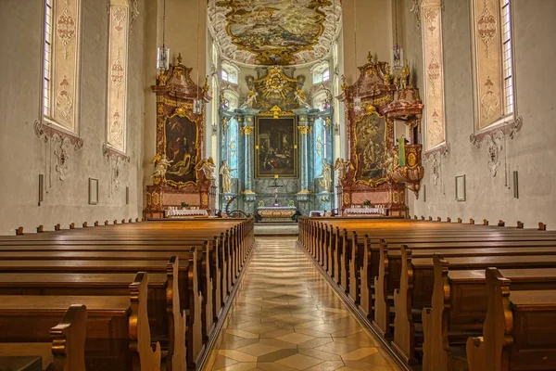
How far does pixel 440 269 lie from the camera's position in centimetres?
249

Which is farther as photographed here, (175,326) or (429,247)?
(429,247)

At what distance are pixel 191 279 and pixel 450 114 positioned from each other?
9621mm

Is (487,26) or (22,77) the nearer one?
(22,77)

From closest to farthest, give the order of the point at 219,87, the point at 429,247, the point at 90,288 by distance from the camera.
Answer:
the point at 90,288 < the point at 429,247 < the point at 219,87

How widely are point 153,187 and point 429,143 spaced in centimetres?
881

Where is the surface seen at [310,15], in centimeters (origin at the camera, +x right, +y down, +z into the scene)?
(143, -741, 1984)

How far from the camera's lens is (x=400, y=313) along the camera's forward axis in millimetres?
3459

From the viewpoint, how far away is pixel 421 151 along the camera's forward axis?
43.1ft

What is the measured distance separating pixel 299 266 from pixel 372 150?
8456 millimetres

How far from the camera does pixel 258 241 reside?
15562 mm

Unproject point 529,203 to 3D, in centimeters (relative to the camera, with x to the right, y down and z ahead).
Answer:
(421, 30, 761)

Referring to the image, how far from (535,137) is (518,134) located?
0.53 meters

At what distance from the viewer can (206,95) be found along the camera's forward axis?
1689 cm

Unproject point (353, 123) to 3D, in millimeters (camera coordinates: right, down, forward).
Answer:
(2789, -2276, 16812)

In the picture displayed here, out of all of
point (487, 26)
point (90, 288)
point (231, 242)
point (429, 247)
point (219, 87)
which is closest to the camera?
point (90, 288)

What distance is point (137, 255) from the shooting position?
3566 mm

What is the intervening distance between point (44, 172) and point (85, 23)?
3.91m

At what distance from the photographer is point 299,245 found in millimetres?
13641

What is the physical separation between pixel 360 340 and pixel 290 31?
1955 cm

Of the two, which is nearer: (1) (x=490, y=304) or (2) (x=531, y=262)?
(1) (x=490, y=304)

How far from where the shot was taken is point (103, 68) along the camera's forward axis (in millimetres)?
11172

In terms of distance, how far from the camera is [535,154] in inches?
294
